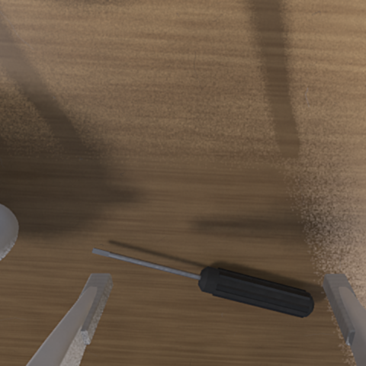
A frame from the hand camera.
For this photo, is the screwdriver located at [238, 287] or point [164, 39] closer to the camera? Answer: point [164, 39]
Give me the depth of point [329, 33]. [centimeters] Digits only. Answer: 13.7
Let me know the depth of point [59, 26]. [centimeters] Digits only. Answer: 15.0
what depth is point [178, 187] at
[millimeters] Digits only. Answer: 182
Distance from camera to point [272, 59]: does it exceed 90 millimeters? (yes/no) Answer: yes
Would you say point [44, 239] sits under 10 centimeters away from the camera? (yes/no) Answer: no
